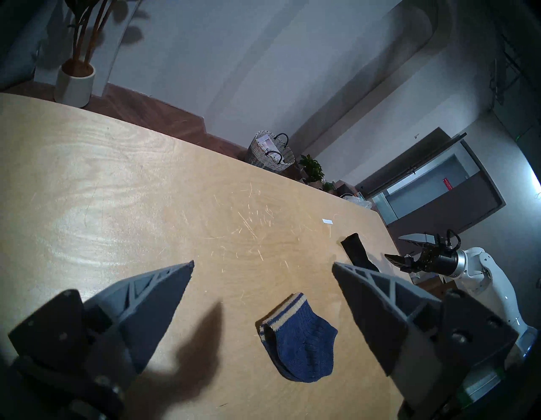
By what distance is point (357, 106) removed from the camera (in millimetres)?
2077

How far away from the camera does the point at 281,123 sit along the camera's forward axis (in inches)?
81.50

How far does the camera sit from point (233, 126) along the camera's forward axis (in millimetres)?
1706

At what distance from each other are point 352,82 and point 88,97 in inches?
84.22

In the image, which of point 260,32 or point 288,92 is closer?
point 260,32

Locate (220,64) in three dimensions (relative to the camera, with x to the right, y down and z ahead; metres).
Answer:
(-0.333, -1.052, 1.396)

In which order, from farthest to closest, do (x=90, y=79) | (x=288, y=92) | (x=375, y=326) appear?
(x=288, y=92), (x=90, y=79), (x=375, y=326)

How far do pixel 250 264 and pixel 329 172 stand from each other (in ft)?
8.947

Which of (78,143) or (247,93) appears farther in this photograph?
(247,93)

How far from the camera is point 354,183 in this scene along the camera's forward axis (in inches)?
148.77

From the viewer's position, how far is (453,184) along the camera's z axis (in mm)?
4343

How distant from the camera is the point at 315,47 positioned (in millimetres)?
1290

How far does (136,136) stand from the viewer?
0.833 ft

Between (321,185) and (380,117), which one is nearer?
(380,117)

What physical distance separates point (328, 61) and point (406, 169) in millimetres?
3101

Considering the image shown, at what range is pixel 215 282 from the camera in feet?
0.744

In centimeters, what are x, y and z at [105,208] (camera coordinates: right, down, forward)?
(-15.9, 0.0, 18.7)

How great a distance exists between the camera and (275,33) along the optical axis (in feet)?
3.842

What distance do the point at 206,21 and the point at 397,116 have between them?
2.142 meters

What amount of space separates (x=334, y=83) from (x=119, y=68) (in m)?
1.773

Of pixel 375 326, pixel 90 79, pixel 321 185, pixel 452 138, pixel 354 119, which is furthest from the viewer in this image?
pixel 452 138

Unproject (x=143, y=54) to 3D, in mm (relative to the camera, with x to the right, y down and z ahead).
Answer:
(-812, -1018, 1156)

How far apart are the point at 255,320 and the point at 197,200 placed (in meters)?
0.167
